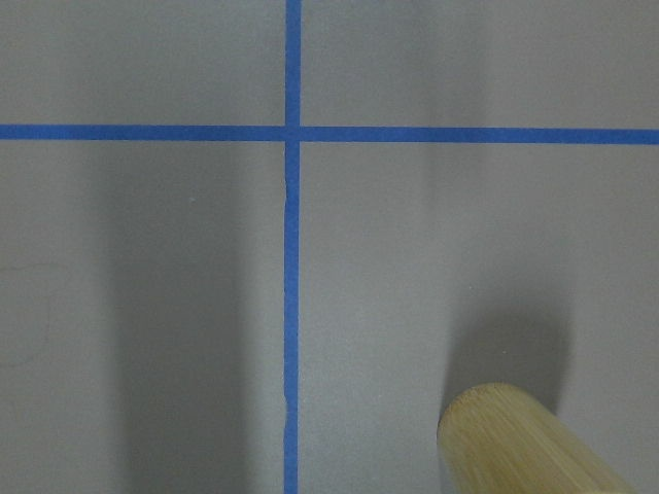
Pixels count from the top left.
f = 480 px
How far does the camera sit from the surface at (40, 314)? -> The surface at (40, 314) sits about 13 inches away.
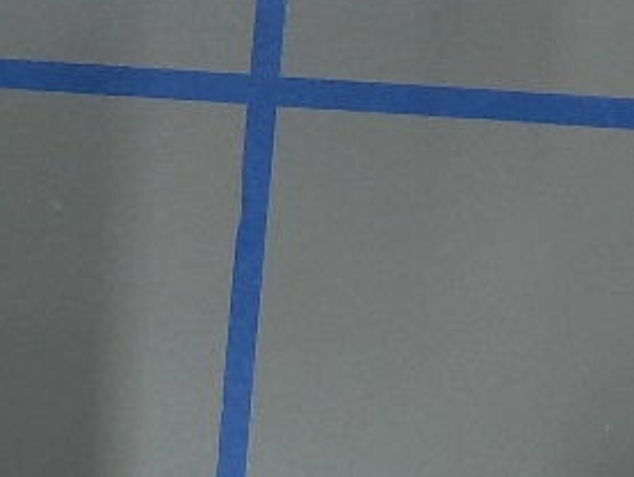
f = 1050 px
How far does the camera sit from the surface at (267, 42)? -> The surface at (267, 42) sits about 14 inches away.
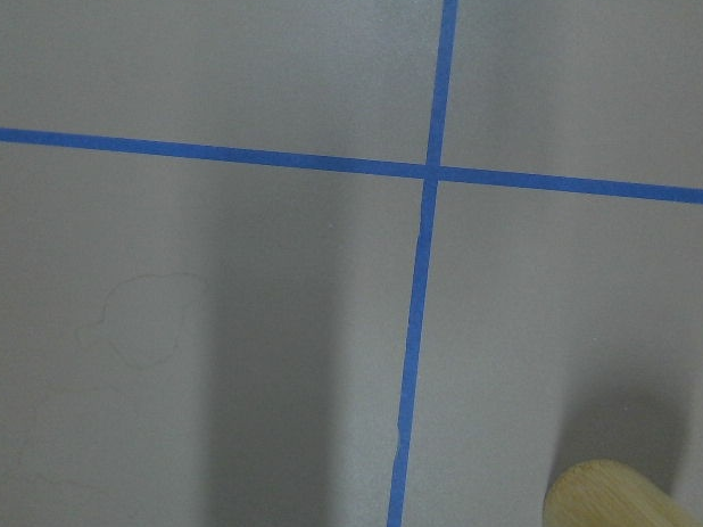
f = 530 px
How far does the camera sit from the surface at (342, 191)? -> The surface at (342, 191) sits about 15 inches away.
